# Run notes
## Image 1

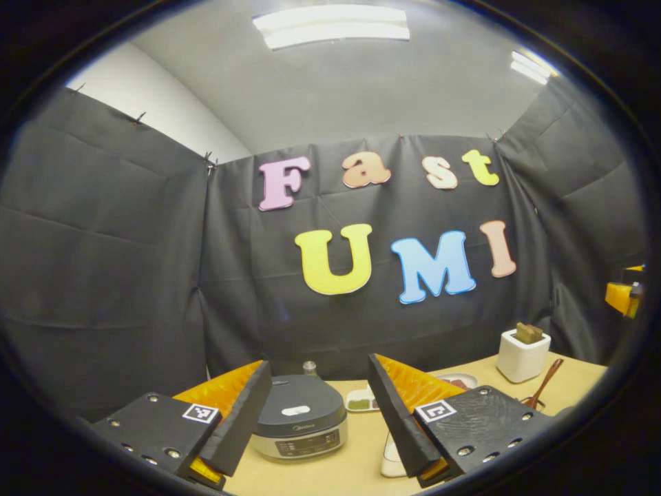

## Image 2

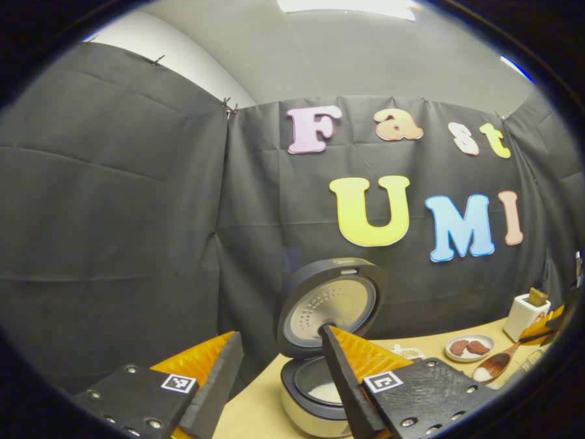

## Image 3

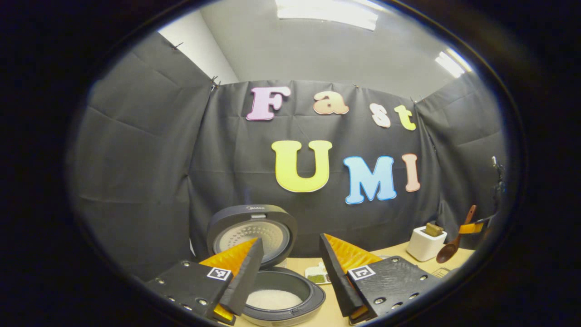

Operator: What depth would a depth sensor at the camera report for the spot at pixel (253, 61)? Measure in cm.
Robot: Depth: 208.1 centimetres.
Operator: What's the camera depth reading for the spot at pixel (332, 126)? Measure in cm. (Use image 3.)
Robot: It's about 90.5 centimetres away.
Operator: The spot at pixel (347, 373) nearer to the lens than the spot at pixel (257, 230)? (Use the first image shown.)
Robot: yes
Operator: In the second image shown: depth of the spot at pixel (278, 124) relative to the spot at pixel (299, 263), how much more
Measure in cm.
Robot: 21.9 centimetres behind.
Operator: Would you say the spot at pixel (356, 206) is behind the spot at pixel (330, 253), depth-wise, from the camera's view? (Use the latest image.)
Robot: yes
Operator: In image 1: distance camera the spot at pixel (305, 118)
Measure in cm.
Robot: Somewhere near 244.3 centimetres.
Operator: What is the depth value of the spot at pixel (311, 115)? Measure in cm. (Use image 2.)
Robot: Roughly 106.1 centimetres from the viewpoint.
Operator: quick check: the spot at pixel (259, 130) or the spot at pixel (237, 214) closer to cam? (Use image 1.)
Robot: That's the spot at pixel (237, 214).
